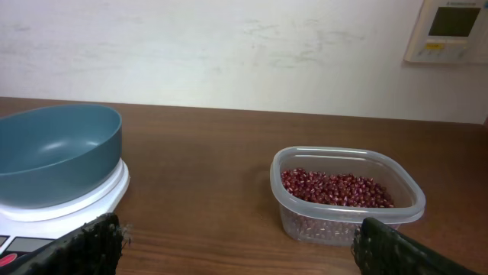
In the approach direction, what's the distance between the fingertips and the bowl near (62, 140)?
25.5 cm.
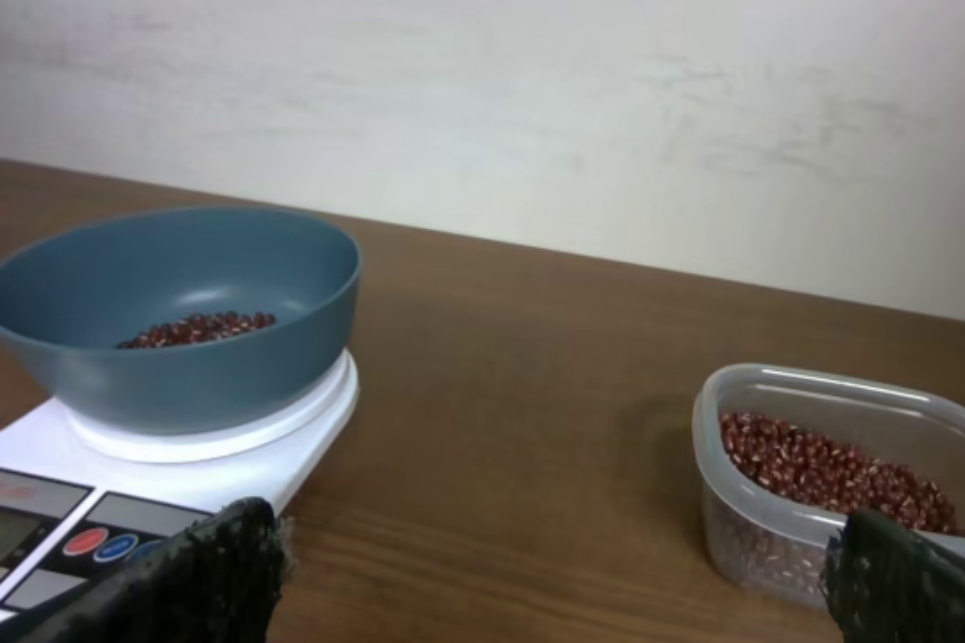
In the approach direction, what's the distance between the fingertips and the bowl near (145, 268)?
25.7 cm.
